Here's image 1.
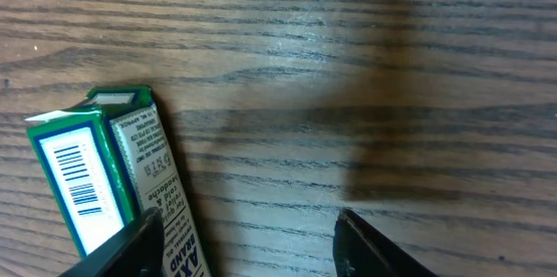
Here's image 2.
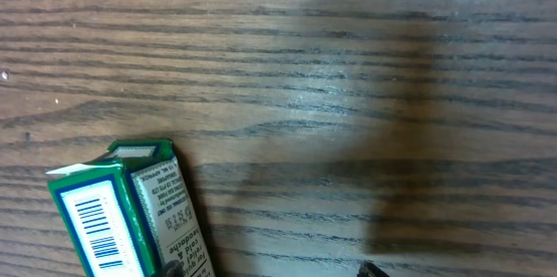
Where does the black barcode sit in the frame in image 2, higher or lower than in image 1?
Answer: Lower.
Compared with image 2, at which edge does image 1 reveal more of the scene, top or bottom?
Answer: Bottom.
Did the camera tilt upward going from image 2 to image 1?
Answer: No.
